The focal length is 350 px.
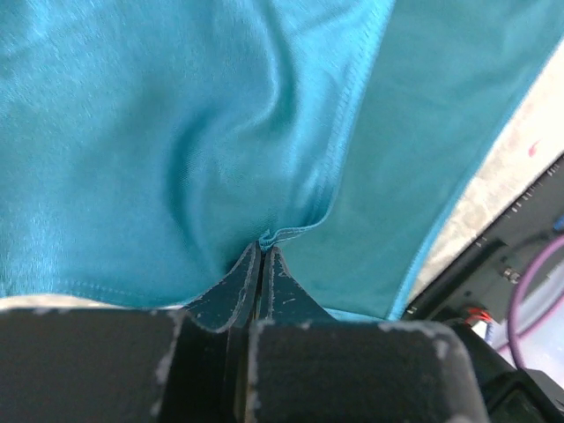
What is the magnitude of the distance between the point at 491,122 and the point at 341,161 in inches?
4.33

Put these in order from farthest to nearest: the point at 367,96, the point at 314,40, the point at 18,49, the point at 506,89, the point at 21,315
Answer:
the point at 506,89 > the point at 367,96 > the point at 314,40 > the point at 18,49 > the point at 21,315

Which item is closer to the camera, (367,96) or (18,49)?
(18,49)

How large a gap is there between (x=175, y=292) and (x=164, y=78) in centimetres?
10.9

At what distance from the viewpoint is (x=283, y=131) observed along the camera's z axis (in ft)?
0.553

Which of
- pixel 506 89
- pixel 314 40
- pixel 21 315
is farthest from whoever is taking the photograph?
pixel 506 89

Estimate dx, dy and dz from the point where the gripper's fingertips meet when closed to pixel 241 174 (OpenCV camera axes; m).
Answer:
(-0.013, -0.037, 0.023)

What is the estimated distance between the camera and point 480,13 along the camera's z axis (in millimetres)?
177

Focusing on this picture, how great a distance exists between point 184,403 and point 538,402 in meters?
0.255

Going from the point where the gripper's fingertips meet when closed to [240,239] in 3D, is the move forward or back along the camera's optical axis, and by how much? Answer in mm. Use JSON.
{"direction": "forward", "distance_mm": 36}

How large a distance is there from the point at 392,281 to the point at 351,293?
1.39 inches

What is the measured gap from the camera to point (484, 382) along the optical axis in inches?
9.50

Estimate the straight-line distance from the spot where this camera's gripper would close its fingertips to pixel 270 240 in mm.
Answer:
34

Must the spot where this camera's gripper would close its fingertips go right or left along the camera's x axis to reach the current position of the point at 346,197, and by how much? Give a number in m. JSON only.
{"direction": "right", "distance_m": 0.045}

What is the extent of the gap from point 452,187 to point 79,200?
22.2 cm

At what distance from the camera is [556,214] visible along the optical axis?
0.953ft

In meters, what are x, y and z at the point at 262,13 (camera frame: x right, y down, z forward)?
(-0.008, -0.084, 0.144)

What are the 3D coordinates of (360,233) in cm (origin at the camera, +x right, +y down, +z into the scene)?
(5.1, 1.2, 22.1)

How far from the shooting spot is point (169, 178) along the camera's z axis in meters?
0.164

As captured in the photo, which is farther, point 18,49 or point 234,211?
point 234,211

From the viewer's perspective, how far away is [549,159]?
0.838ft

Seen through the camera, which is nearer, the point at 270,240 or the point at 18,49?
the point at 18,49

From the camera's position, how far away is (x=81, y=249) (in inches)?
6.49

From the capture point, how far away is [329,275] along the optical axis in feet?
0.754

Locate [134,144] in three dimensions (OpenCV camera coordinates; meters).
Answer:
(-0.066, -0.031, 0.154)

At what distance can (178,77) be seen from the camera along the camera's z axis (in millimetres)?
148
